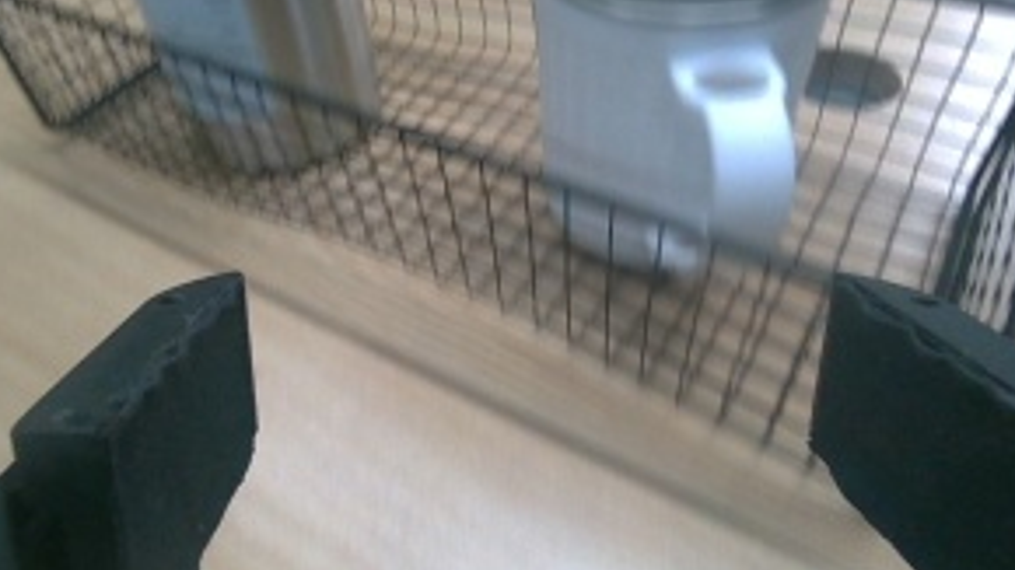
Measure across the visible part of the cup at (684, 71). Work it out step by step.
Actual span ≈ 7.6 cm
Edge pixels: (540, 71), (806, 71)
Apparent span = 806 − 540 = 266 px
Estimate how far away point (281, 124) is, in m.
0.305
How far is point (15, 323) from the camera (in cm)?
28.2
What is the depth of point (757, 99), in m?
0.186
